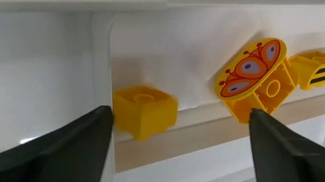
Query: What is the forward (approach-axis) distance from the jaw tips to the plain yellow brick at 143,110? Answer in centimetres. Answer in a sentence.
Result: For the fingertips to be even with the plain yellow brick at 143,110, the arm must advance 1.3 cm.
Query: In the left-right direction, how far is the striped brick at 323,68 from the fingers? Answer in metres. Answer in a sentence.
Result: The arm's lateral step to align the jaws with the striped brick at 323,68 is 0.118 m right.
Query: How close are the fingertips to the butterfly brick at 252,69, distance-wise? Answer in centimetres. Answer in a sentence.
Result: The separation between the fingertips and the butterfly brick at 252,69 measures 8.5 cm.
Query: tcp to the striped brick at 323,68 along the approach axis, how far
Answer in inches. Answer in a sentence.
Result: Moving straight along its axis, the tool tip reaches the level of the striped brick at 323,68 after 3.3 in.
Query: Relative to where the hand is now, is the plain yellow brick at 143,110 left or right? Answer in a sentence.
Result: Relative to my fingers, the plain yellow brick at 143,110 is on my left.
